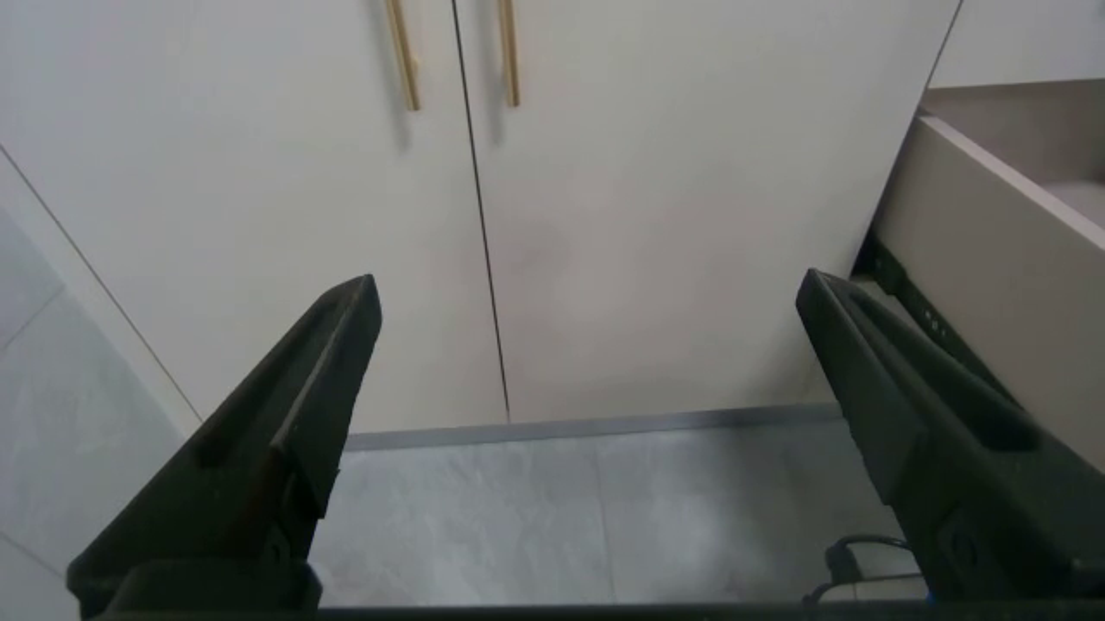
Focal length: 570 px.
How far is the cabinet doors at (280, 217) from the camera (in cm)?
50.7
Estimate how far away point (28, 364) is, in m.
0.505
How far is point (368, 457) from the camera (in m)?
0.853
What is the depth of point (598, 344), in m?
0.671
